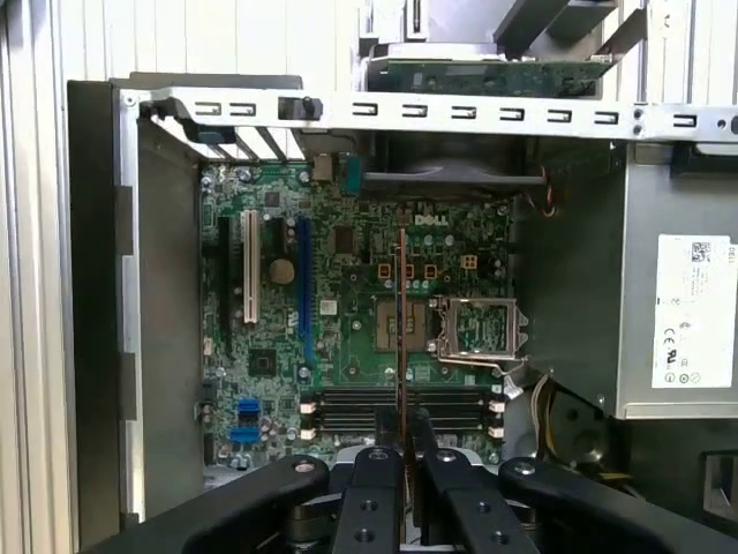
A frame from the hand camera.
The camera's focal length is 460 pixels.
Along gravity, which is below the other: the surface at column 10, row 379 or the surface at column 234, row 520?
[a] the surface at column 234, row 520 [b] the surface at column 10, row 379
[b]

